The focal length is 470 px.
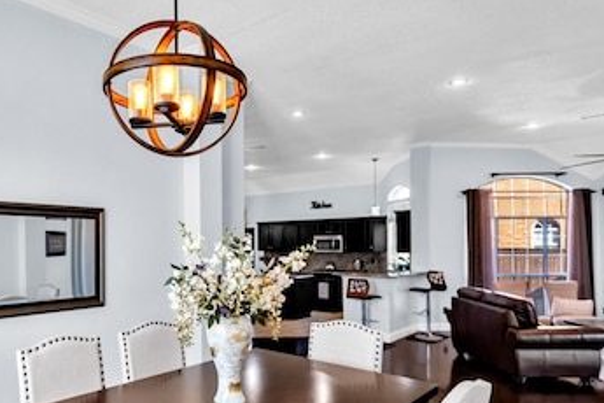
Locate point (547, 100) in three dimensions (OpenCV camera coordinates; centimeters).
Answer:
(261, -107, 597)

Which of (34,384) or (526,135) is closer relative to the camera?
(34,384)

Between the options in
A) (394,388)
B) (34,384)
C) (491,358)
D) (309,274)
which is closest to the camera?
(34,384)

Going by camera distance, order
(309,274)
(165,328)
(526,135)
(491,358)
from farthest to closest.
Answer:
(309,274) > (526,135) > (491,358) > (165,328)

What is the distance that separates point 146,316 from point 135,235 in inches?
23.7

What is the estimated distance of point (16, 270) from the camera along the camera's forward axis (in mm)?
2530

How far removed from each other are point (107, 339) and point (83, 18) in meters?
2.17

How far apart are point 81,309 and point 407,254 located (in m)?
7.55

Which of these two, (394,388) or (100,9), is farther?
(100,9)

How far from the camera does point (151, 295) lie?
3.34 meters

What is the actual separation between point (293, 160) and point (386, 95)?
3.77 m

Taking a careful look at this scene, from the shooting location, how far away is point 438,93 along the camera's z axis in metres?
5.46

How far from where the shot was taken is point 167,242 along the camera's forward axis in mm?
3526

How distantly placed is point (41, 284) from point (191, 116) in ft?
5.26

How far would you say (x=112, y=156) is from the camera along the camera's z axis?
10.4 feet

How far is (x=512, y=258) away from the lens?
8.24m

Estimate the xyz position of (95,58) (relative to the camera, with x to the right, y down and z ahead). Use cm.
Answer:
(-142, -97, 312)

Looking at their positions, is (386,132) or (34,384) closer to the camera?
(34,384)

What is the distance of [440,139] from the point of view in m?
7.71

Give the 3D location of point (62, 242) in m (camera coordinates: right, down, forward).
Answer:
(-1.54, 0.26, 2.79)

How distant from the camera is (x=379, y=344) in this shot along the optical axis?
2.58 m

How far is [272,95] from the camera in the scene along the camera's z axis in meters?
5.09

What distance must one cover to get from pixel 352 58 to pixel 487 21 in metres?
1.00
